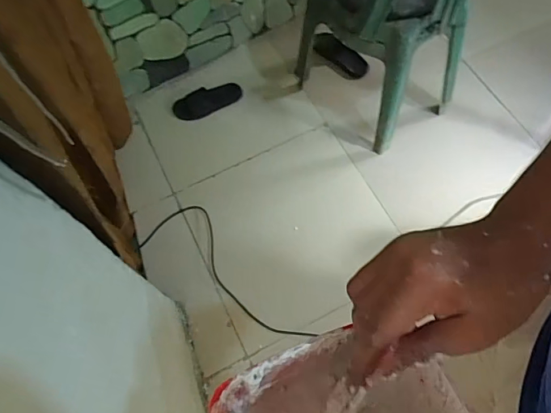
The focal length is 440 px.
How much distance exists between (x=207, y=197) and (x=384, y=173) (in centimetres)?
62.2

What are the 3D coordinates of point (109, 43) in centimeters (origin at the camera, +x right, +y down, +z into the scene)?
(-52.6, -51.5, 139.8)

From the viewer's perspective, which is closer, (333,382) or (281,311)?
(333,382)

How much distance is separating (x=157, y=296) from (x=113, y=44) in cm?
83.6

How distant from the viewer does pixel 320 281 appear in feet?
4.618

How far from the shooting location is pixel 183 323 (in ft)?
4.256

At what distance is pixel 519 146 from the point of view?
5.277ft

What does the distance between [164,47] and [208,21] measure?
0.590 ft

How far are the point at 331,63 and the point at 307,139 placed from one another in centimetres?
33.0

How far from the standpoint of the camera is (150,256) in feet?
4.574

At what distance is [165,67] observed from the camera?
158.3 cm

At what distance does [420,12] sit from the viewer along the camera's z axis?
3.734 ft

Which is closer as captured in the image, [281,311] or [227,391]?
[227,391]

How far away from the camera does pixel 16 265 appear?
58.2 cm

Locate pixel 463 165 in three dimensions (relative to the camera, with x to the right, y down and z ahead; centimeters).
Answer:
(66.9, -14.4, 156.6)

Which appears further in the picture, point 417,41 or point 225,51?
point 225,51

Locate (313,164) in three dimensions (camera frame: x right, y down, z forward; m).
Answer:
(0.134, -0.146, 1.541)

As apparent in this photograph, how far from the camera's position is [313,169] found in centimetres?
153.5

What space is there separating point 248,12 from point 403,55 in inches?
24.70

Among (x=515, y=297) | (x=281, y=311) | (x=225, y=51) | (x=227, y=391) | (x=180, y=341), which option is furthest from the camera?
(x=225, y=51)

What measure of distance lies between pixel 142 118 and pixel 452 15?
1.066m

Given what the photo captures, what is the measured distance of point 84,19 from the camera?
1.121 metres

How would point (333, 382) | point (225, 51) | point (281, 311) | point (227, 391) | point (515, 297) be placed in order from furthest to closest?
point (225, 51) → point (281, 311) → point (333, 382) → point (227, 391) → point (515, 297)
